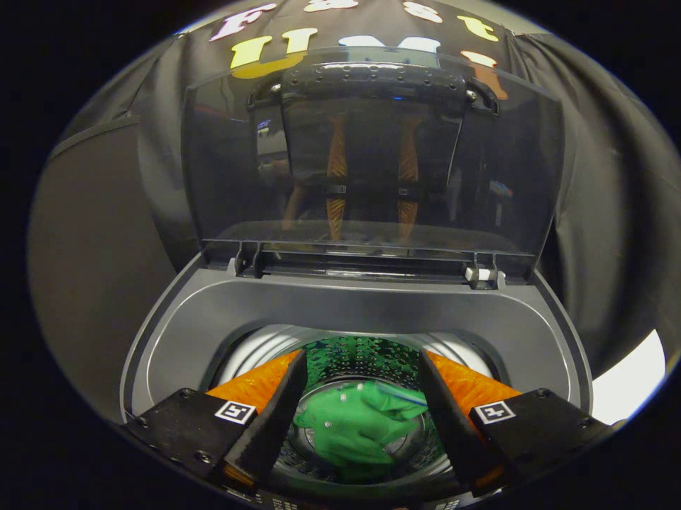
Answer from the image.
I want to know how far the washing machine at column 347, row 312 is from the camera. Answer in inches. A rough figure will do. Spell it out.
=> Nine inches
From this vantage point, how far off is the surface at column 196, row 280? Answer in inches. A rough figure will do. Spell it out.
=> Nine inches
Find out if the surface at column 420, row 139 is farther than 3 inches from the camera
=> Yep
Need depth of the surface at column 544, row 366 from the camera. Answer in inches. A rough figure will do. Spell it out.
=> Five inches
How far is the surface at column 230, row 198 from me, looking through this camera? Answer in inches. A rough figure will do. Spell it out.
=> Eight inches
